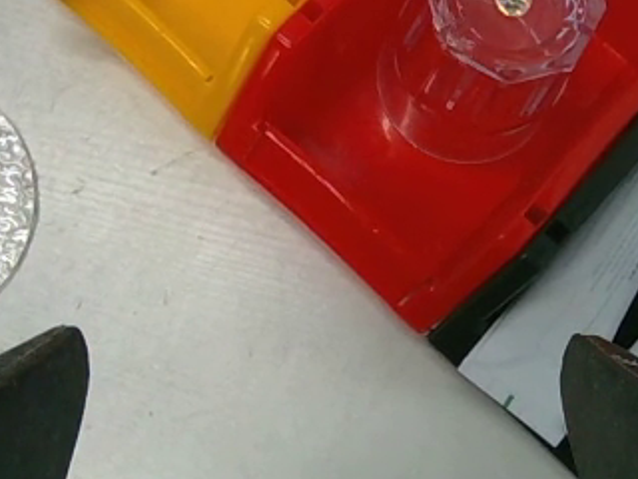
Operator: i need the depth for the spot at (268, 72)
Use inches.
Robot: 11.9 inches
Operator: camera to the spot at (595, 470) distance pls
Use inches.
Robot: 5.1 inches
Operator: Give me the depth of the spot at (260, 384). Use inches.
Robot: 13.9 inches
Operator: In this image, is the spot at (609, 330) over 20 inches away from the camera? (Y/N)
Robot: N
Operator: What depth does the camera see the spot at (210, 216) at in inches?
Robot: 14.3 inches
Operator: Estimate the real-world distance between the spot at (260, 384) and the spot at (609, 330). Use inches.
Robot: 6.0 inches
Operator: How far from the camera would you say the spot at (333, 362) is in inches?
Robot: 14.0 inches
